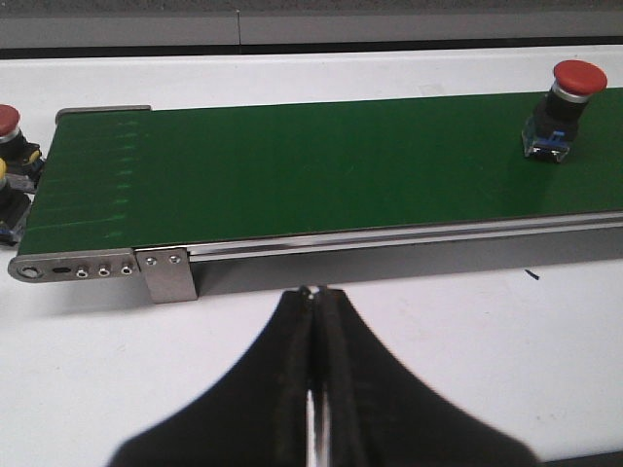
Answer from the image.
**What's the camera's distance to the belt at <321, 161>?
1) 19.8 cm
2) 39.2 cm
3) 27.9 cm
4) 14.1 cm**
2) 39.2 cm

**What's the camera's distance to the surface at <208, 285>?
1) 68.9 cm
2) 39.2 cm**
2) 39.2 cm

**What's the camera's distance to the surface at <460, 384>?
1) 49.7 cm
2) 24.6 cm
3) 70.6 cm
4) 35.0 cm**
4) 35.0 cm

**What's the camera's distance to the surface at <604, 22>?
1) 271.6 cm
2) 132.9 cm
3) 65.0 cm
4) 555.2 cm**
3) 65.0 cm

